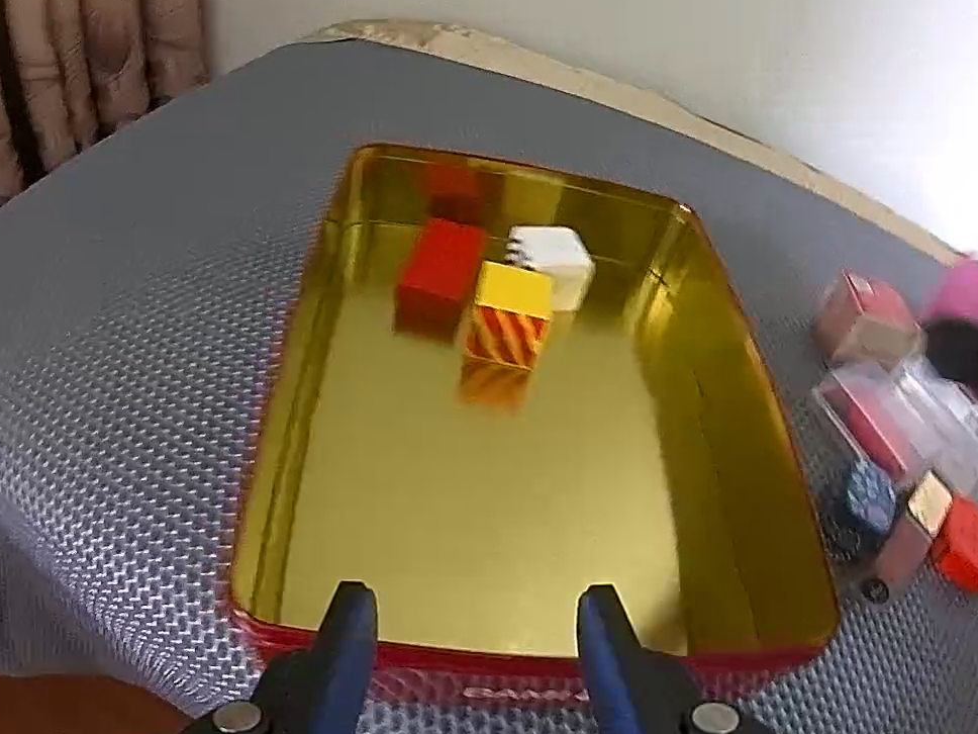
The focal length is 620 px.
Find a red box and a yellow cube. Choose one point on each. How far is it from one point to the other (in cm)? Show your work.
Red box: pixel (436, 283), depth ≈ 28.1 cm
Yellow cube: pixel (510, 315), depth ≈ 25.7 cm
Gap across the image ≈ 3.8 cm
Depth gap = 28.1 − 25.7 = 2.4 cm
Distance = √(gap across the image² + depth gap²) = √(3.8² + 2.4²) = 4.5 cm
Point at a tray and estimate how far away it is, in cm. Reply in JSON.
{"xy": [639, 461], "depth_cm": 25.9}
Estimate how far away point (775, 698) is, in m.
0.203
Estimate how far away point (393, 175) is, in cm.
30.0
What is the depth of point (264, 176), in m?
0.355
